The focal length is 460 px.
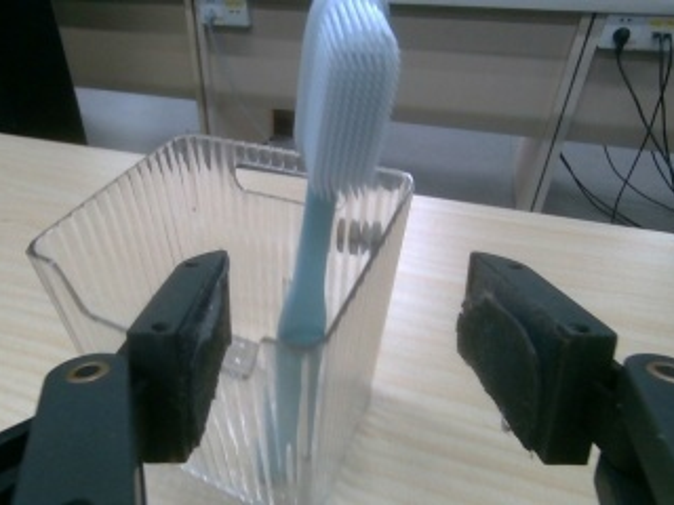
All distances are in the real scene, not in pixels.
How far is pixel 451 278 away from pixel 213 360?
0.251 metres

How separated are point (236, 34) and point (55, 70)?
55.2 cm

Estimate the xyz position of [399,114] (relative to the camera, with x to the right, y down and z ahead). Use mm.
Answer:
(192, -433, 1455)

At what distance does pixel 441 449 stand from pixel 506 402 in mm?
139

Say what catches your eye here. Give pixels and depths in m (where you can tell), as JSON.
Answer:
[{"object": "toothbrush", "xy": [333, 158], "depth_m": 0.080}, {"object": "clear cup", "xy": [121, 261]}]

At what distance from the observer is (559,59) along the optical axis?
1.263 m

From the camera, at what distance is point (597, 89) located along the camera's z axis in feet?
4.192

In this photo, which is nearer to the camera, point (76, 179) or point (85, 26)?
point (76, 179)

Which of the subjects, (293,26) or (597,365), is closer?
(597,365)

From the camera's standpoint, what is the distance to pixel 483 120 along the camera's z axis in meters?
1.402

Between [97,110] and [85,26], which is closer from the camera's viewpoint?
[85,26]

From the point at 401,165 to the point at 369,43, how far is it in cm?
197.3

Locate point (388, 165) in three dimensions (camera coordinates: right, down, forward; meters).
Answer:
(0.217, -0.376, 1.995)

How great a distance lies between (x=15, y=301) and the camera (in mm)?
275

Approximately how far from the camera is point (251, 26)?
4.652ft

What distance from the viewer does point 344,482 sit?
194mm

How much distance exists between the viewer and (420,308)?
0.948 ft

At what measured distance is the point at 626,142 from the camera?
133.2cm
